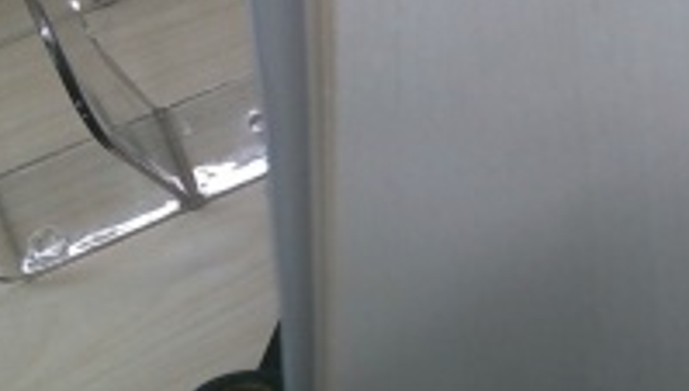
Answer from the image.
The distance from the camera to the spot at pixel [206, 282] comes out to 32.9 centimetres.
Looking through the camera, the spot at pixel [216, 95] is about 34.2 centimetres away.
The distance between the lens and the spot at pixel [43, 105] is 34.3 centimetres.
Checking the spot at pixel [237, 8] against the spot at pixel [600, 237], the farther from the camera turns out to be the spot at pixel [237, 8].
The estimated depth of the spot at pixel [638, 112] from the camera is 6.3 centimetres.
